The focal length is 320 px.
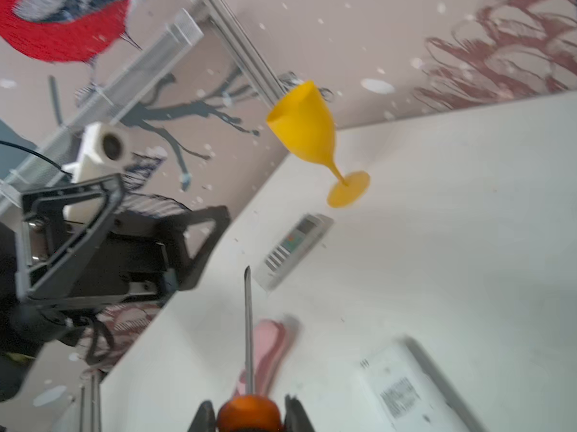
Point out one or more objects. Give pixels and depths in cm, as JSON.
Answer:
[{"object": "screwdriver", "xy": [249, 417], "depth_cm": 8.4}]

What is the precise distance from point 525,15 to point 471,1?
0.203 ft

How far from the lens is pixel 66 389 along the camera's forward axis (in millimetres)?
652

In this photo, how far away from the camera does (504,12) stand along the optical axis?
430 millimetres

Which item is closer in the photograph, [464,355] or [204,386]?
[464,355]

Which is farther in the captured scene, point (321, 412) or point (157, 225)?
point (321, 412)

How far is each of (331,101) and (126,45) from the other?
0.446 meters

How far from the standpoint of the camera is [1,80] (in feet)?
1.797

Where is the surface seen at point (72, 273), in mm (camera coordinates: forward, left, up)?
(172, 125, -31)

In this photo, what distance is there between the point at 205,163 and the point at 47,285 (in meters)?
0.622

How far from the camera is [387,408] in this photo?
0.861 feet

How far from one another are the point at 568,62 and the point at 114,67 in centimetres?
72.6

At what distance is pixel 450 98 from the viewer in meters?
0.548

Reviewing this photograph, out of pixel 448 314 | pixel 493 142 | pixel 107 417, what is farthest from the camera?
pixel 107 417

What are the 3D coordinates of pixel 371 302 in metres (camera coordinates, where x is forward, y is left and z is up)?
(0.365, -0.088, -0.090)

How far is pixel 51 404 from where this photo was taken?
63.6 centimetres

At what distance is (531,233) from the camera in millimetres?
316

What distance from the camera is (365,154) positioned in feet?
1.920
